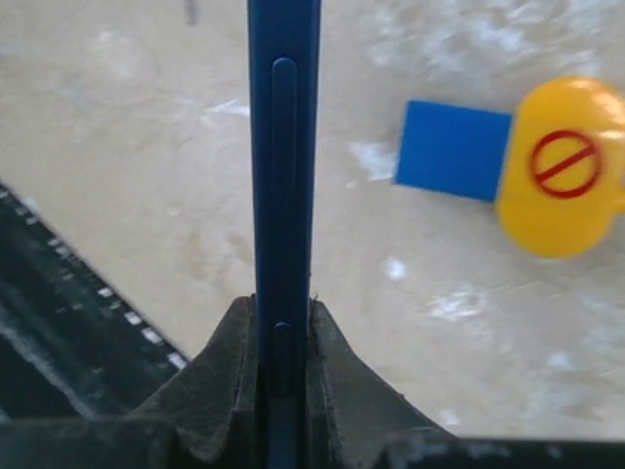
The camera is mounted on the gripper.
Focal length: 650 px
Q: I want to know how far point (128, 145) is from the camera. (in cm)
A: About 31.8 centimetres.
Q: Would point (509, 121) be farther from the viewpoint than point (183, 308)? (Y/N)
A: N.
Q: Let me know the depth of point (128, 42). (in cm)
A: Approximately 30.8 centimetres.
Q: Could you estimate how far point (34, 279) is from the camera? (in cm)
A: Somewhere near 34.8 centimetres.
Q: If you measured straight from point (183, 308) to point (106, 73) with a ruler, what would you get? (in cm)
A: 12.3 centimetres or so.
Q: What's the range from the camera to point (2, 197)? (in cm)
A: Somewhere near 34.7 centimetres.
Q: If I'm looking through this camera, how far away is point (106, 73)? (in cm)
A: About 31.5 centimetres from the camera.
